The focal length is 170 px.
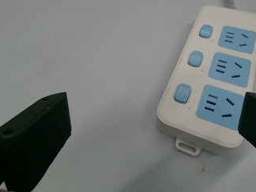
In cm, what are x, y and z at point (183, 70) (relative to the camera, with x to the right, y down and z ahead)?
(5.3, -2.4, 16.2)

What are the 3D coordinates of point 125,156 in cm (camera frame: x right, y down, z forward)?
(-0.2, 5.6, 16.1)

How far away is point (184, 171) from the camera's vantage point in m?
0.15

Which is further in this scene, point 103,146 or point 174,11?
point 174,11

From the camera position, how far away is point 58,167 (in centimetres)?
16.5

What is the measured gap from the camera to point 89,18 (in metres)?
0.27

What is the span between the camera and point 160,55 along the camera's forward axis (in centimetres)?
21.3

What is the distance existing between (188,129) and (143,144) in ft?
0.16

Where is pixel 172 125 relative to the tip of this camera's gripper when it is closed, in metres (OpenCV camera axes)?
(0.018, 0.017, 0.027)

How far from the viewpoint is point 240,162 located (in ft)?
0.47

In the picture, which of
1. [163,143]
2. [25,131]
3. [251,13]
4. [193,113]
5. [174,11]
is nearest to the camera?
[25,131]

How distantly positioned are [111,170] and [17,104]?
13.3 centimetres

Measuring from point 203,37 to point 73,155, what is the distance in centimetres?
17.9

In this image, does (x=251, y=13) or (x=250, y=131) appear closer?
(x=250, y=131)

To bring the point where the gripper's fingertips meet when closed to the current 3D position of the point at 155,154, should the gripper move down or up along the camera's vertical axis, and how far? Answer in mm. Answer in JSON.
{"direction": "down", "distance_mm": 46}

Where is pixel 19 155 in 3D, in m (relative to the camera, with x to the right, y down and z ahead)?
(-0.036, 0.020, 0.061)

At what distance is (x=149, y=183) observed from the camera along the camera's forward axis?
0.15 meters

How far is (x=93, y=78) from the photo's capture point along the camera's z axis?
21.0cm

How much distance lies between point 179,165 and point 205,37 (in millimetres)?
132

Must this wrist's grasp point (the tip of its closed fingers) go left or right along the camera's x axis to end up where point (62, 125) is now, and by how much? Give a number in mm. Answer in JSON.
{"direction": "left", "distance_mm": 50}

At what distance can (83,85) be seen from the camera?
0.677 feet

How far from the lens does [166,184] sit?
0.475 feet

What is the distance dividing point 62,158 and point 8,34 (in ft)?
0.70

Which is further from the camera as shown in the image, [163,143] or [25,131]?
[163,143]

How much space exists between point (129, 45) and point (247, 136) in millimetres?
179

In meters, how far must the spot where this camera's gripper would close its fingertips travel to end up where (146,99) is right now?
0.07

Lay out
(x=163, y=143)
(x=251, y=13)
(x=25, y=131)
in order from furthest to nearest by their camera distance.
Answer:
1. (x=251, y=13)
2. (x=163, y=143)
3. (x=25, y=131)
